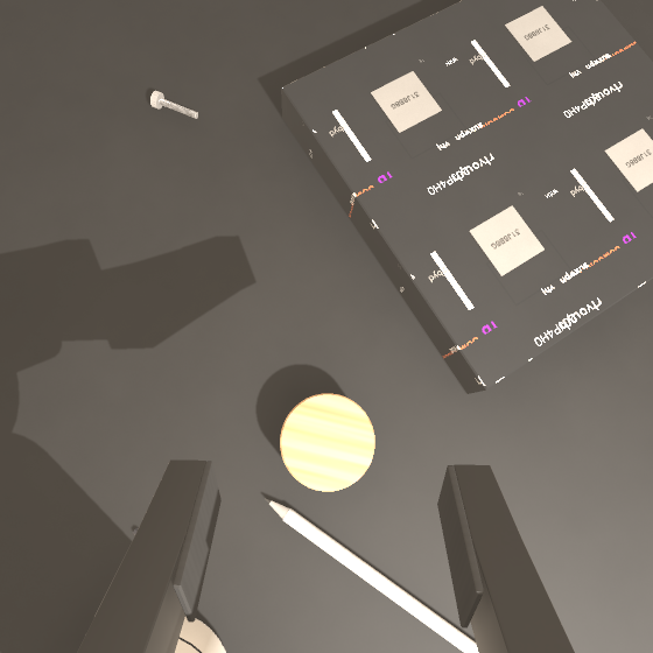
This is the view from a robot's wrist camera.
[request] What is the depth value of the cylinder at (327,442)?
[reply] Roughly 22.8 cm.
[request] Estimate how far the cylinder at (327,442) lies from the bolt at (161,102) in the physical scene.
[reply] Roughly 22.5 cm.
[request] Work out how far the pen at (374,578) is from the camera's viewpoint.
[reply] Roughly 23.1 cm.
